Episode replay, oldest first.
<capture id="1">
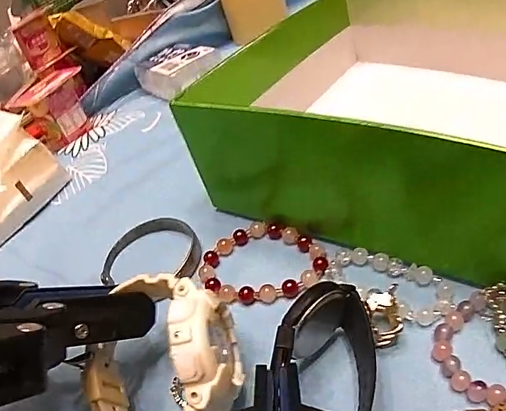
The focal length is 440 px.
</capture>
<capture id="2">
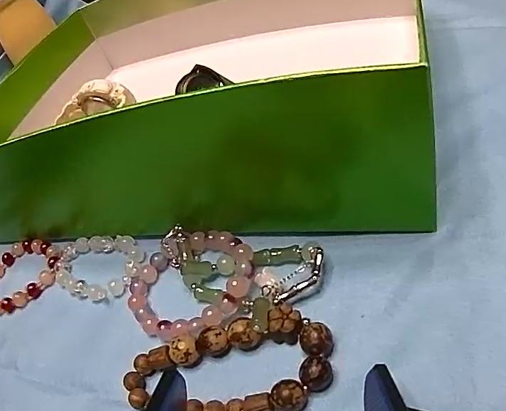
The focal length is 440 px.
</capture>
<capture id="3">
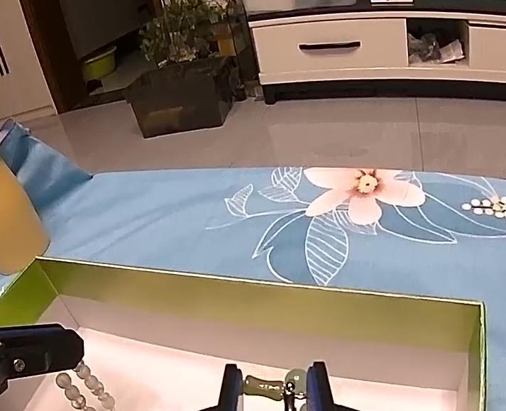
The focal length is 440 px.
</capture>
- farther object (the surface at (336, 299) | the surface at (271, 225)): surface at (271, 225)
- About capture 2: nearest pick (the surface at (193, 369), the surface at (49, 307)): surface at (193, 369)
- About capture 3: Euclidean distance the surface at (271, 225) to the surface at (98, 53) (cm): 313.4
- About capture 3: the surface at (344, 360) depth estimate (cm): 22.0
